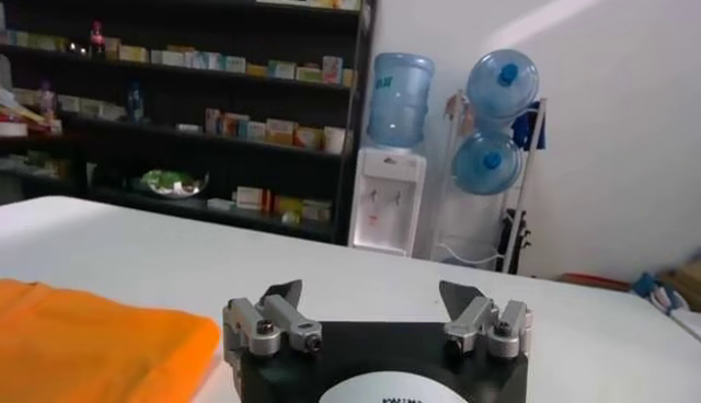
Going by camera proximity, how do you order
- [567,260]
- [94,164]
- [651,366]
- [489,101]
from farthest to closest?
1. [94,164]
2. [567,260]
3. [489,101]
4. [651,366]

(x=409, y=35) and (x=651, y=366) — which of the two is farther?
(x=409, y=35)

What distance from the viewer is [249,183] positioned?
6.709 ft

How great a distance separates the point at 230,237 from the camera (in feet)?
2.23

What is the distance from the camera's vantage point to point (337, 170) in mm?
1934

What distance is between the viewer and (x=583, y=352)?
45.6cm

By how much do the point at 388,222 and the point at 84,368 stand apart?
1.38 metres

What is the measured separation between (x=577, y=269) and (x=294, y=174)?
1592 millimetres

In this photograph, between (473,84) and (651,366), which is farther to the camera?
(473,84)

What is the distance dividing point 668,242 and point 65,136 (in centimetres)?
296.3

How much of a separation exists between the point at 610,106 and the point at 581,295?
1.49 metres

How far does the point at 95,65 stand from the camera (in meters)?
2.06

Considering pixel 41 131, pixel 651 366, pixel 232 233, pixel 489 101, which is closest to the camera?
pixel 651 366

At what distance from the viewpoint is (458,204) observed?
6.257 ft

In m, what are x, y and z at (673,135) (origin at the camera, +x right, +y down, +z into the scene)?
(1.483, -0.328, 1.676)

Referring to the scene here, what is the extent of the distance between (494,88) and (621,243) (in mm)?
1135

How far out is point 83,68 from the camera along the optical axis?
2.08 meters

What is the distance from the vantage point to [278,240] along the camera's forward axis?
0.69 meters

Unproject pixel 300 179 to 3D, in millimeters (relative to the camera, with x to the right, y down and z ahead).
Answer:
(-294, -145, 1983)

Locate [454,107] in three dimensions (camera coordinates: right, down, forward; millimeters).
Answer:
(420, -413, 1531)

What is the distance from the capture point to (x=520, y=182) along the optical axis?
1689 millimetres

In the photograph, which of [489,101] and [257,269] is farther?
[489,101]

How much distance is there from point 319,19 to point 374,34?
11.54 inches
